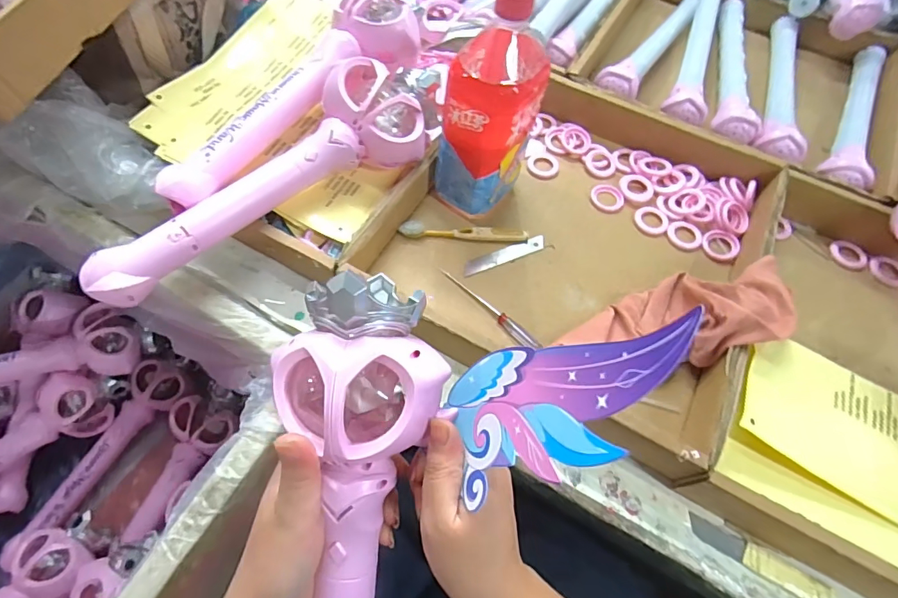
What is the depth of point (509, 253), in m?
0.502
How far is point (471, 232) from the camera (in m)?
0.506
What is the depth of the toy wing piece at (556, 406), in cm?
21.5
